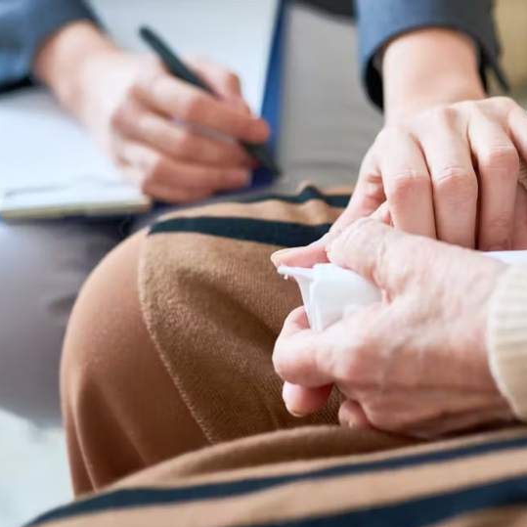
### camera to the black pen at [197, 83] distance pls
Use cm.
72.9

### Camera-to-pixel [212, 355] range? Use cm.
48.9

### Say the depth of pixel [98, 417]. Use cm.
53.0

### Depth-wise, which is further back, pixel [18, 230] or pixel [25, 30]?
pixel [25, 30]

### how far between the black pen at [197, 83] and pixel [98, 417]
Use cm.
28.4

